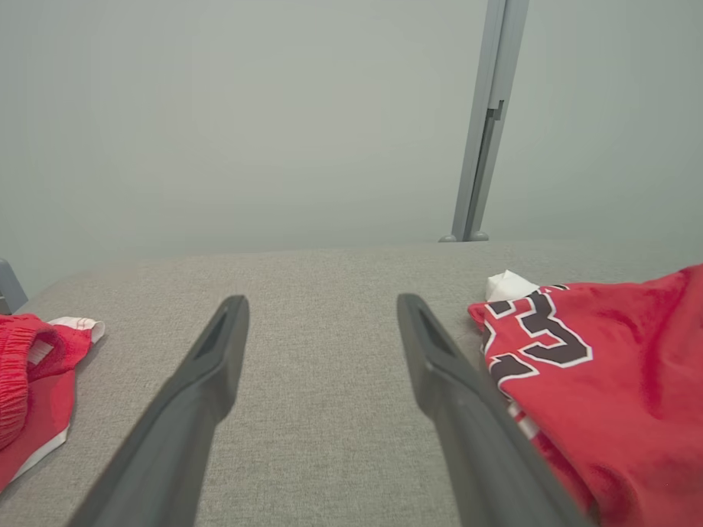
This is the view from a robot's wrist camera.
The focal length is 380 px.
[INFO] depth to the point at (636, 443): 18.3cm
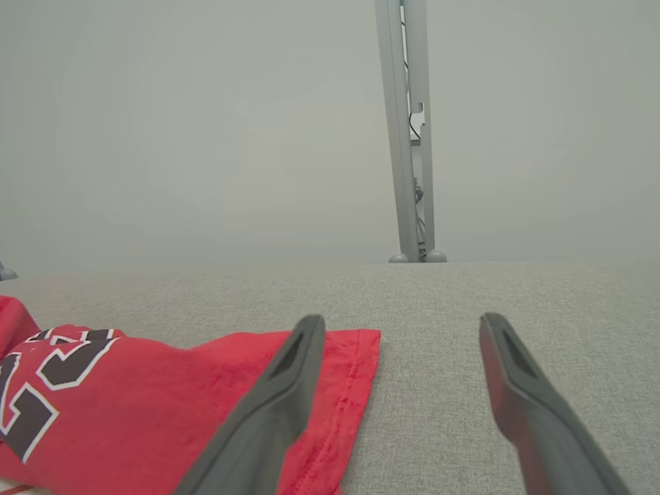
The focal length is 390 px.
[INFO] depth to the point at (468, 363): 26.0cm
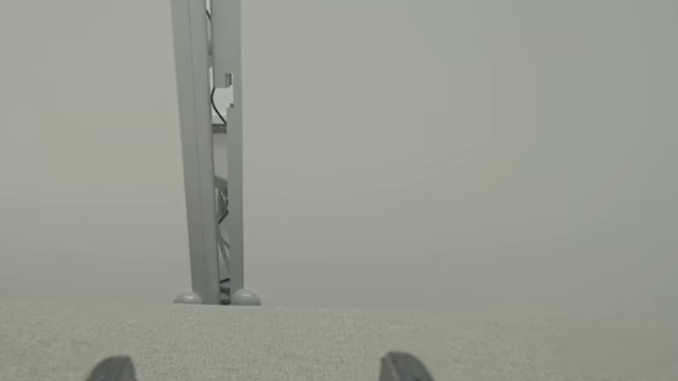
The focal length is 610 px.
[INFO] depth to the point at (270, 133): 72.2cm
